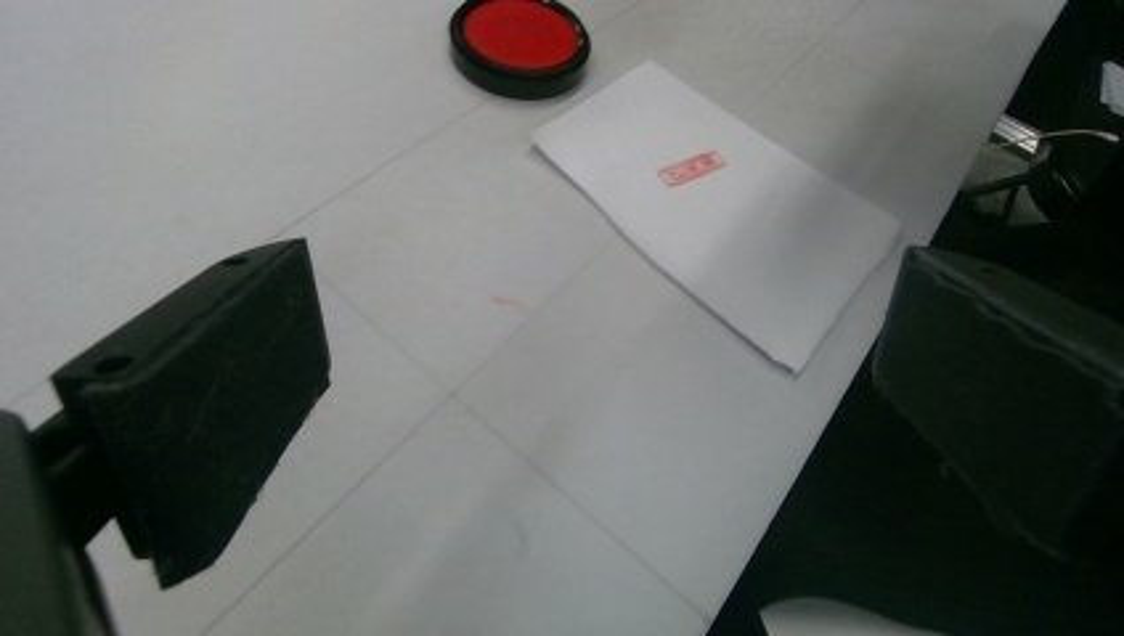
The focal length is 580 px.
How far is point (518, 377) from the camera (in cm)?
20.1
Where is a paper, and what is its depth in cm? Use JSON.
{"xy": [743, 226], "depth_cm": 25.2}
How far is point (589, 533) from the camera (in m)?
0.179
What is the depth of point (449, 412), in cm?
19.1
